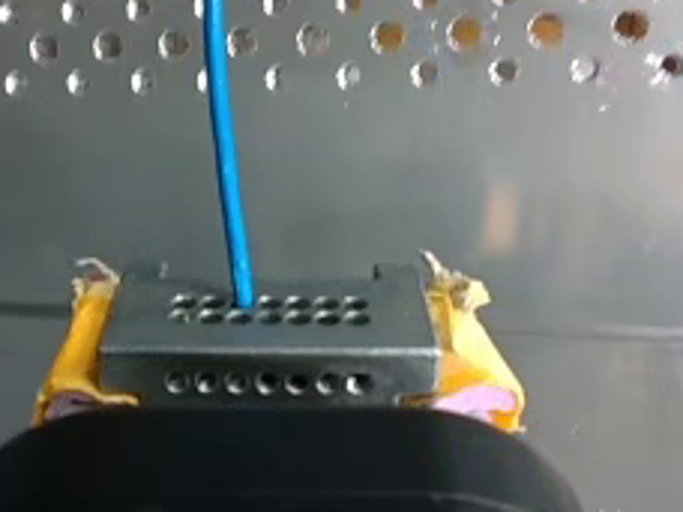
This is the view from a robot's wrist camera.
Is the perforated grey connector located at (262,363) less than 0.2 m out from the lens?
yep
The spot at (378,133) — depth? Tell me briefly.
Maybe 0.266 m.
Where along the depth axis is the spot at (573,100), counting from the camera? Tell me briefly.
The depth is 0.254 m.
How far into the scene is the spot at (417,205), counting from the camera? Tell me briefly.
I'd estimate 0.267 m.
what is distance of the spot at (540,223) to the camera
Tell me briefly.
It's roughly 0.262 m from the lens.
